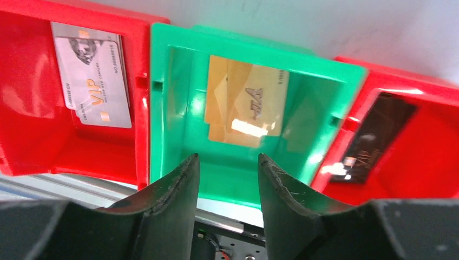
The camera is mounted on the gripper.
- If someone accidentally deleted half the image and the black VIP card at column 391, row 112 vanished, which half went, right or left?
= right
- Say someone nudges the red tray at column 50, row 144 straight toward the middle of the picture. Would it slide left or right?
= right
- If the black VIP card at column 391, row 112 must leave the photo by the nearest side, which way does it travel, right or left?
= right
